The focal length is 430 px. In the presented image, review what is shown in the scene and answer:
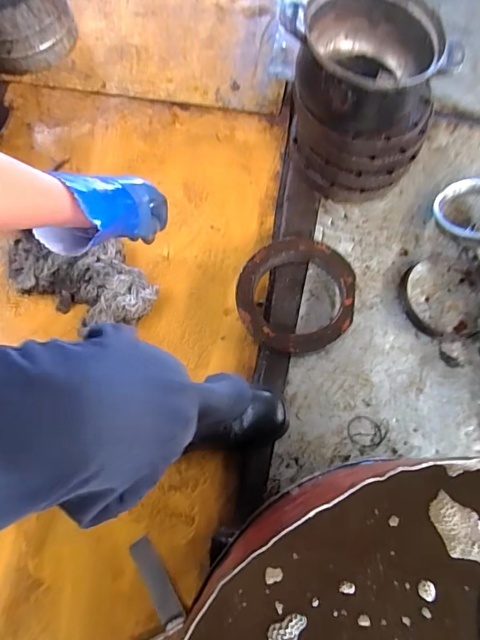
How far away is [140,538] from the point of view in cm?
69.5

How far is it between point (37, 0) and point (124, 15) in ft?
0.786

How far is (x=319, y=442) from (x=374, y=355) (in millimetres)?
186

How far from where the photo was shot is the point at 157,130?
0.991 meters

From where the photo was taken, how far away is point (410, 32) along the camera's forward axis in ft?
2.383

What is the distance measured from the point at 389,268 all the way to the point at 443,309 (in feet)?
0.423

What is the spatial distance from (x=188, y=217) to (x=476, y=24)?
2.918ft

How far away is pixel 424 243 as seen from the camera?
841mm

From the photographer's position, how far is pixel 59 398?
273 millimetres

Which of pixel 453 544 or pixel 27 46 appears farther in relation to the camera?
pixel 27 46

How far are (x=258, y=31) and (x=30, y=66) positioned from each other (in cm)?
55.0

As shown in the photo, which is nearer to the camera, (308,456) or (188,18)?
(308,456)

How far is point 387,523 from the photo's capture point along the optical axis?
1.241 ft

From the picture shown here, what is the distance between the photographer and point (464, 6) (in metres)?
1.062

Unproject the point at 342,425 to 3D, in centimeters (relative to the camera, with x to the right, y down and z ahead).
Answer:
(17.4, 17.8, 71.8)

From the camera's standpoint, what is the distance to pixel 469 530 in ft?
1.235

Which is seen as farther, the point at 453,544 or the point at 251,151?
the point at 251,151

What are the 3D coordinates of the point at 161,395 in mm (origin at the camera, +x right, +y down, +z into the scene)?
(-54, 52, 301)

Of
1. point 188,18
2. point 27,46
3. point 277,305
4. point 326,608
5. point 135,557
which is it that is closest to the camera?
point 326,608

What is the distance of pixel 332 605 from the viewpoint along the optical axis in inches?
14.10

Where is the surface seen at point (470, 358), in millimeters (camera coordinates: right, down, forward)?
(430, 72, 776)

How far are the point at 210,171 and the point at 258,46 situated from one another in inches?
14.64

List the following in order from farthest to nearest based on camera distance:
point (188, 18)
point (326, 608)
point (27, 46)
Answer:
1. point (188, 18)
2. point (27, 46)
3. point (326, 608)
